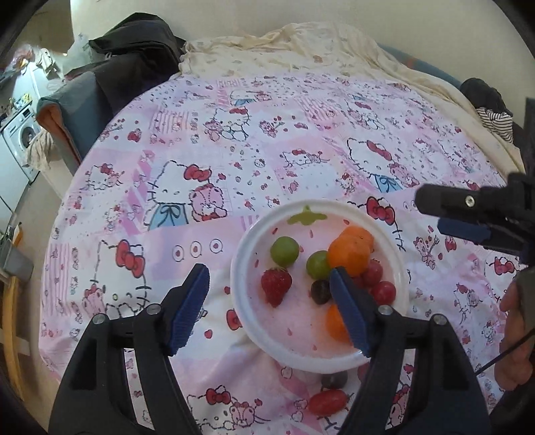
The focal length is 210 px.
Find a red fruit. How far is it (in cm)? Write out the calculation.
Location: (276, 281)
Opposite edges: (266, 298), (283, 268)
Apparent size = √((283 - 266)² + (298 - 268)²) = 34 px
Real size ≈ 3.4 cm
Depth = focal length · real size / apparent size = 210 · 3.4 / 34 = 21.0 cm
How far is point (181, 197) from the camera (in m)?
0.243
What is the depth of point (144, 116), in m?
0.319
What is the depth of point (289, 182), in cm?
27.8
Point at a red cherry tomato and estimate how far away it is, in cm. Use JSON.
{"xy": [383, 292], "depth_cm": 17.9}
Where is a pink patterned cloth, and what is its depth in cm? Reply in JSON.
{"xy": [166, 194], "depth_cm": 25.5}
